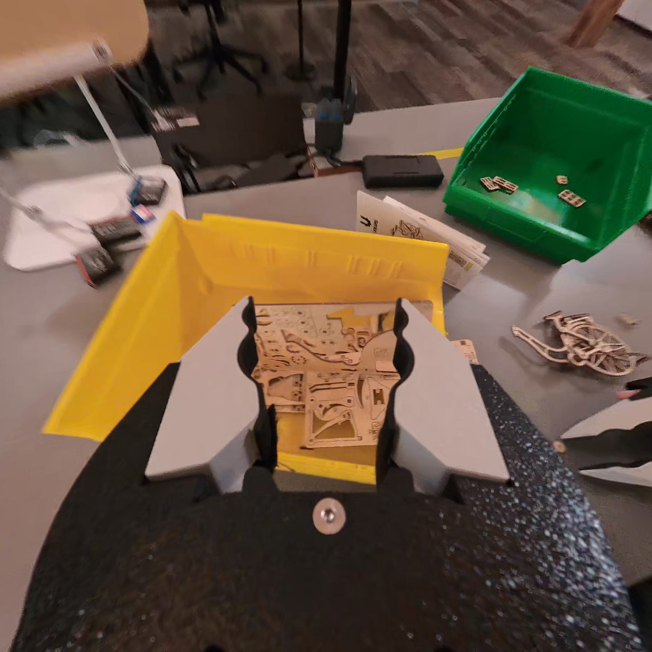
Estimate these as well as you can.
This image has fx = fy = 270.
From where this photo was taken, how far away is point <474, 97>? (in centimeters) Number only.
199.8
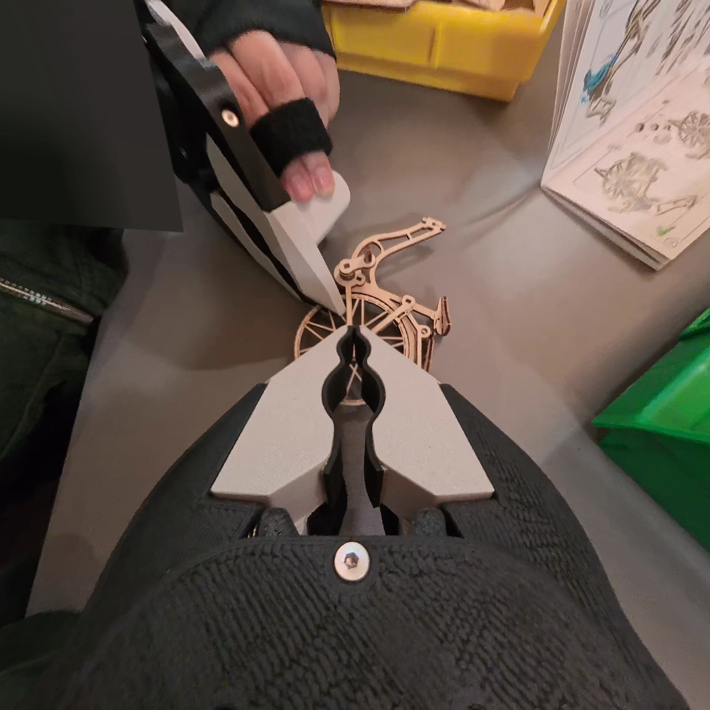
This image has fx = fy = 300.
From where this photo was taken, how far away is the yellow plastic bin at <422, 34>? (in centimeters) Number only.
19.1
